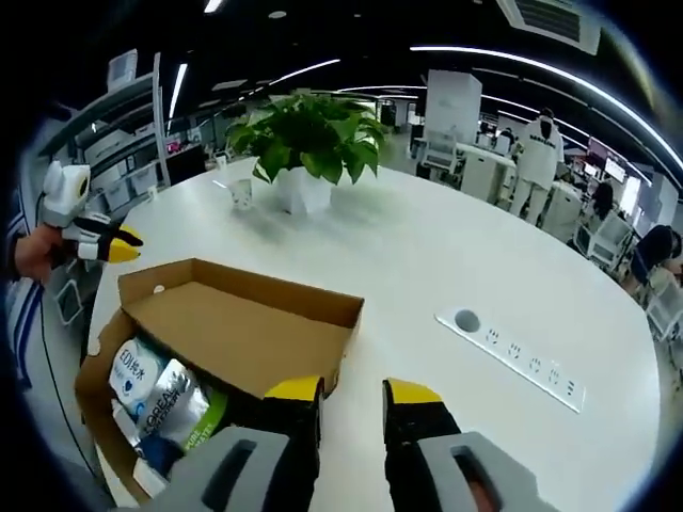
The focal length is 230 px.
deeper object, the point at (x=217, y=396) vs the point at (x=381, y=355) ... the point at (x=381, y=355)
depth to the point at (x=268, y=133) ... 397 mm
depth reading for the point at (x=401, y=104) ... 4454 mm
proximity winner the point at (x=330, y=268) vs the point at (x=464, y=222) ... the point at (x=330, y=268)
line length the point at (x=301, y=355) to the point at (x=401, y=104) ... 6296 mm
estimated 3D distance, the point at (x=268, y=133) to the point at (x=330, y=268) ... 331 mm
